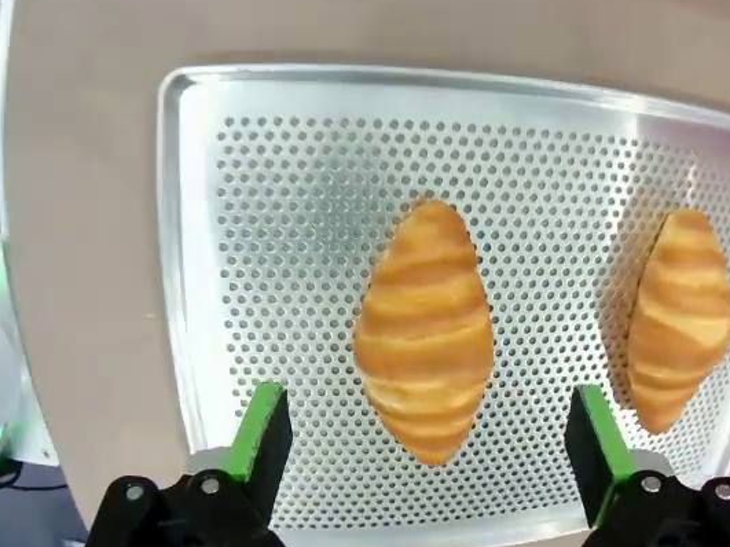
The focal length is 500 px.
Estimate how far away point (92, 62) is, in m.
0.204
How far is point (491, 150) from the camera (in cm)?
25.3
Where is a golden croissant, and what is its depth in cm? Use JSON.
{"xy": [422, 333], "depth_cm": 22.4}
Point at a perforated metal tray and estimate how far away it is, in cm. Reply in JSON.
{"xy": [292, 165], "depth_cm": 23.6}
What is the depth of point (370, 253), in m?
0.254
